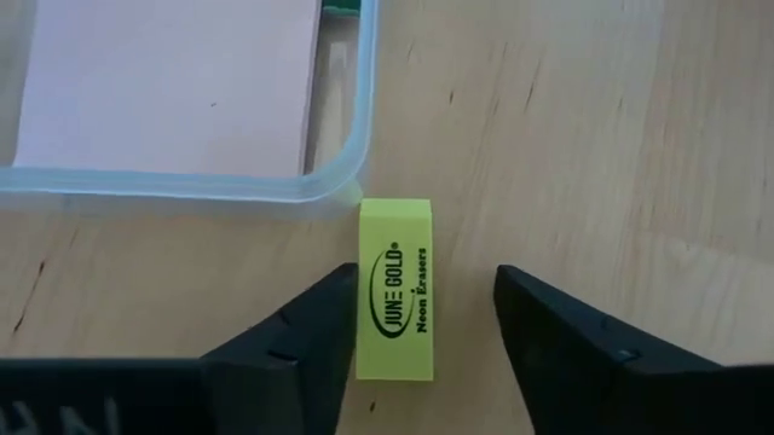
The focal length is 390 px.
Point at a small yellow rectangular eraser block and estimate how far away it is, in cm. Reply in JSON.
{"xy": [393, 352], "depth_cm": 9.9}
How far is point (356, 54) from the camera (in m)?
0.120
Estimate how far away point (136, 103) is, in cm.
11.6
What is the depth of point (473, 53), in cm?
12.0
